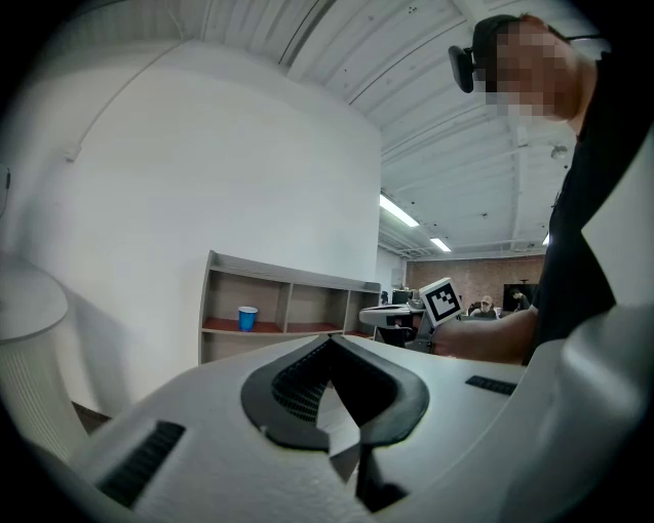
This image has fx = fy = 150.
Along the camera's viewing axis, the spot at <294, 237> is 75 cm out.
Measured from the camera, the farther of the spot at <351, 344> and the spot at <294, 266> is the spot at <294, 266>.
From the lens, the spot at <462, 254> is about 419 cm away.
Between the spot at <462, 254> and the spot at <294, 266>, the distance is 582 cm.
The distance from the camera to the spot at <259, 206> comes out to 66 cm.
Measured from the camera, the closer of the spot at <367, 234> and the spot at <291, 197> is the spot at <291, 197>.
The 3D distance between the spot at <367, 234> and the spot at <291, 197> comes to 57 cm.
